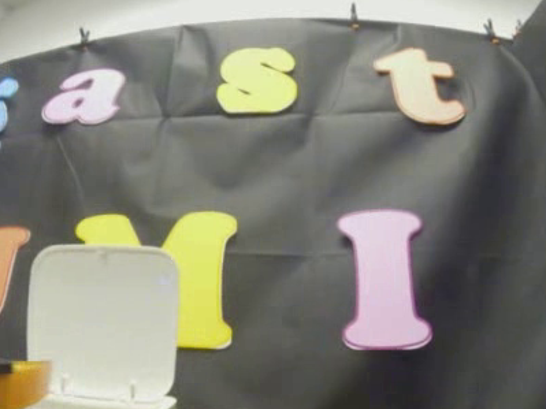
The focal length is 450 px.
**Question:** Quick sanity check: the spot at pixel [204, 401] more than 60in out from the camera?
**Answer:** Nope.

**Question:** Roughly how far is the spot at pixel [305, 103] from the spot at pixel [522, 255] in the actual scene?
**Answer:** I get 59.5cm.

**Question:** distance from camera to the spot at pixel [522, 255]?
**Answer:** Estimated at 78.0cm.

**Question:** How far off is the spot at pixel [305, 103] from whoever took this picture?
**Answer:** It's roughly 100.8cm from the lens.

